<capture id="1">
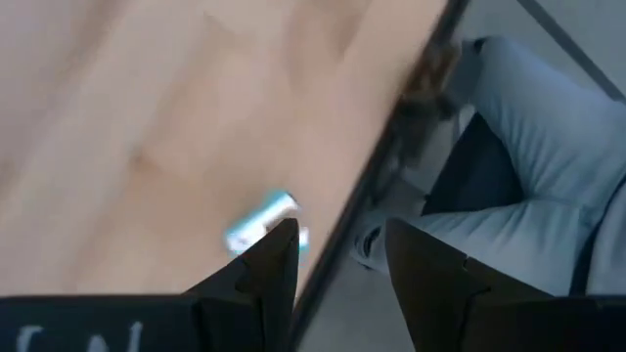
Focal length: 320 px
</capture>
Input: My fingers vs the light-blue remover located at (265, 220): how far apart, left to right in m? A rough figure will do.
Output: 0.05 metres left, more or less.
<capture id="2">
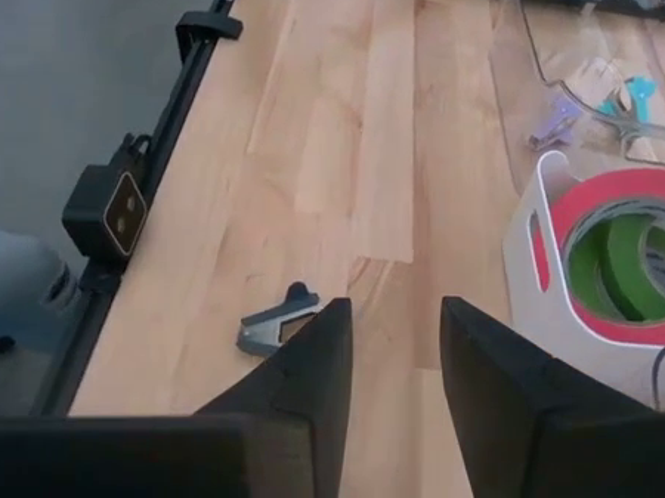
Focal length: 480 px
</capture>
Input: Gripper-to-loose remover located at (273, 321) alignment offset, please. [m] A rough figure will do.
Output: Move the gripper 0.06 metres left and 0.10 metres down.
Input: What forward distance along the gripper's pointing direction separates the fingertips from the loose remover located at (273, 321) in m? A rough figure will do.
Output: 0.16 metres from the fingertips.
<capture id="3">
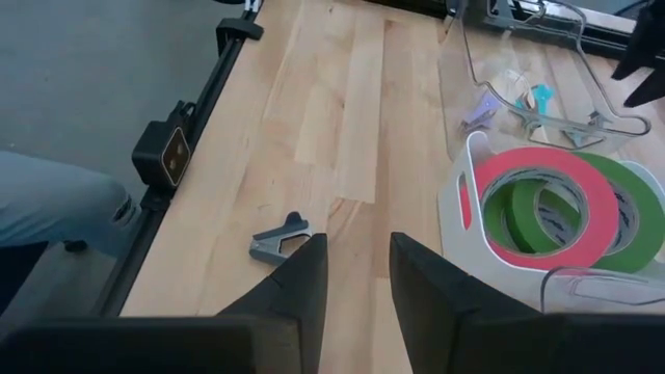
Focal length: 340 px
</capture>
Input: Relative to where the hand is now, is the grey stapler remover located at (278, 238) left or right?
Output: Hmm, left.
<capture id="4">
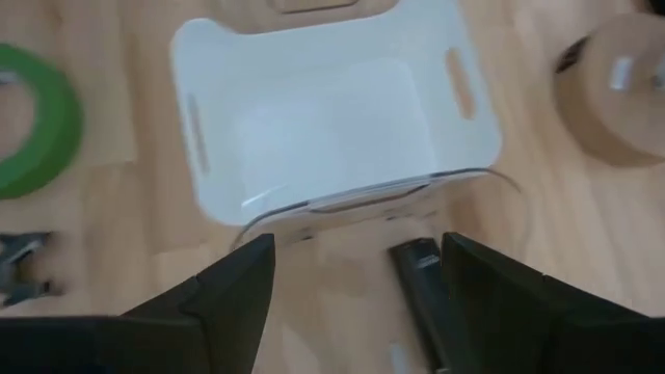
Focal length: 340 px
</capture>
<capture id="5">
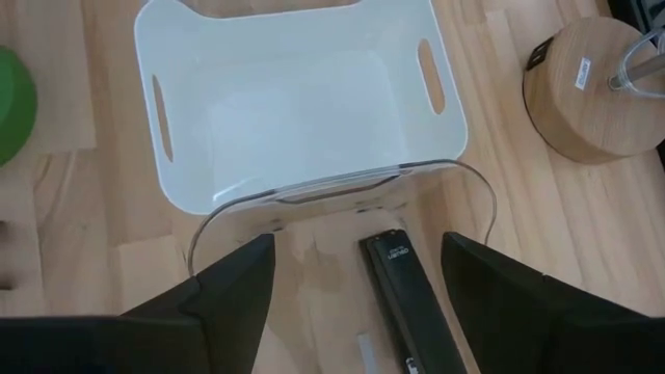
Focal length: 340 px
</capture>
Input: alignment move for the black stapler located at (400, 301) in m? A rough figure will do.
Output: Just 0.04 metres right and 0.10 metres down.
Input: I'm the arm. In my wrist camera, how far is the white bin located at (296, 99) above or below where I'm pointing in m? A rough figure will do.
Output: Move 0.03 metres up.
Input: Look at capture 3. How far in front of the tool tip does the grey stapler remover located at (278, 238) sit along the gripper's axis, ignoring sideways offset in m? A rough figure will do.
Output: 0.17 metres more.
